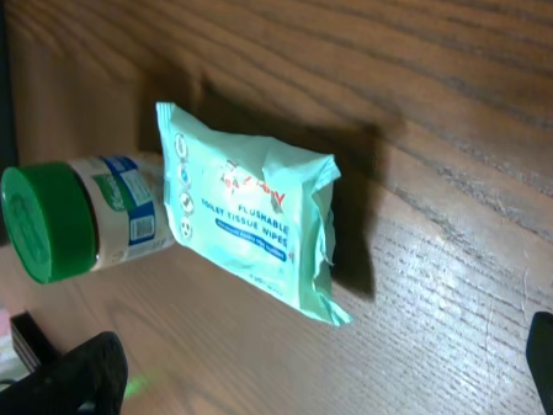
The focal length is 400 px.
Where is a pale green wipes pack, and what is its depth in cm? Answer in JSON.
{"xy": [249, 184], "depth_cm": 17.6}
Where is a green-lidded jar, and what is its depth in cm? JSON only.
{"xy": [81, 205], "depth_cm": 20.6}
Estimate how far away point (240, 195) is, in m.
0.18
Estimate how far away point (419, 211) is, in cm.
16.1
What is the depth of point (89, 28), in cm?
28.6
